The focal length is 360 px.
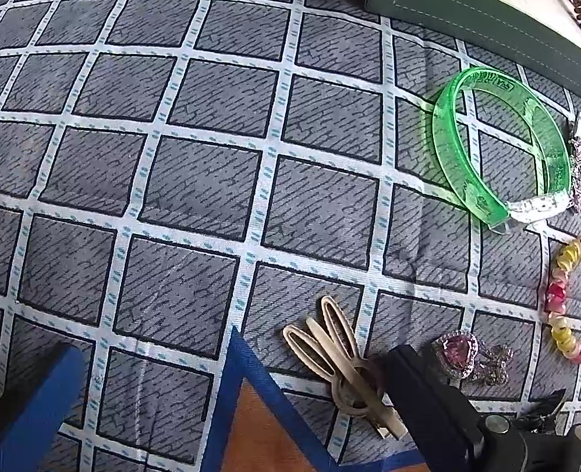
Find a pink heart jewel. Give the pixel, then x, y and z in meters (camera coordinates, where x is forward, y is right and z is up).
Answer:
(459,354), at (0.103, 0.056, -0.037)

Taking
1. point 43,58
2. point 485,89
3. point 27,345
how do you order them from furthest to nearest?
point 485,89 > point 43,58 > point 27,345

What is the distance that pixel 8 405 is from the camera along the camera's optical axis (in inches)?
2.24

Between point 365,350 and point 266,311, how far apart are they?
0.104ft

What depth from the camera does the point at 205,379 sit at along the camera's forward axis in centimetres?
9.3

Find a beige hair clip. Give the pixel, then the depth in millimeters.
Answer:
(339, 369), 97 millimeters

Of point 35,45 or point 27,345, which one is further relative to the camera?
point 35,45

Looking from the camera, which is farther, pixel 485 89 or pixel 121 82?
pixel 485 89

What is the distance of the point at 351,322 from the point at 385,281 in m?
0.016

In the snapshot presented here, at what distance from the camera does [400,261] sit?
10.7 centimetres

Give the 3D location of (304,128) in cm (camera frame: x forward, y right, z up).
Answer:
(11.2, 0.5, 3.4)

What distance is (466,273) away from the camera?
109 millimetres

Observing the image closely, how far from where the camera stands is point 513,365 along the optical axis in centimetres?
10.6

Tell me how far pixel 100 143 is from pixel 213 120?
38 mm

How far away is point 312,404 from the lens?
9.6cm

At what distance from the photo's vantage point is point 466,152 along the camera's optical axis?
11.9cm

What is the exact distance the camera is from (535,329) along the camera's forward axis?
4.30 inches

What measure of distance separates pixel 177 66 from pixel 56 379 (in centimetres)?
10.8

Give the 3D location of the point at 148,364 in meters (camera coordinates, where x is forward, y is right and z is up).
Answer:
(0.092, -0.040, -0.037)
